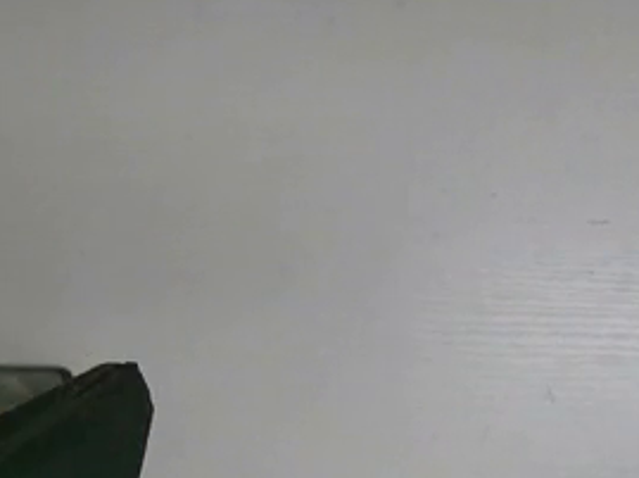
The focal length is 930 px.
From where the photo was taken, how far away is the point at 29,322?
0.420 m

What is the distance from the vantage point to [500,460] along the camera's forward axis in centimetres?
39.9

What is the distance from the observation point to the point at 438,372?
411mm

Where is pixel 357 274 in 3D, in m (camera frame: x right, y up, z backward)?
(0.018, -0.016, -0.425)

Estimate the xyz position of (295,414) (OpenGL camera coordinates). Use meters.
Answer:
(-0.010, -0.076, -0.407)

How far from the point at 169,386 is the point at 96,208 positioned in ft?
0.289

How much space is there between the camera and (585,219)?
0.432 meters

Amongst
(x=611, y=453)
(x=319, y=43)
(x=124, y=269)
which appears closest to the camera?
(x=611, y=453)

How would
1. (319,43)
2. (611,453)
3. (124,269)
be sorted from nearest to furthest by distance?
(611,453)
(124,269)
(319,43)

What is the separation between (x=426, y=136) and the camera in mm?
445

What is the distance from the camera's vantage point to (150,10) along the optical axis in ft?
1.527

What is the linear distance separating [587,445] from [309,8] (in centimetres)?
24.8

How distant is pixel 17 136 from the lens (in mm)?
446

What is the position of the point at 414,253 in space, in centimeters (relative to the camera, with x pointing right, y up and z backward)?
(4.4, -0.7, -42.8)

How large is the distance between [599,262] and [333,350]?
13.1 centimetres

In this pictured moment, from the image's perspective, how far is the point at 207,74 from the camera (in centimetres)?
45.5

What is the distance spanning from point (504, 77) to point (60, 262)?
224 millimetres

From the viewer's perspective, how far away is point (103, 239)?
1.415ft

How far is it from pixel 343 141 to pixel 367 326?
0.295 feet

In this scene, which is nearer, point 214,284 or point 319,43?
point 214,284

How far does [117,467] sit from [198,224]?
29.3cm

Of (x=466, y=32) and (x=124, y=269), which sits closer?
(x=124, y=269)

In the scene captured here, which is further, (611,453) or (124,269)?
(124,269)
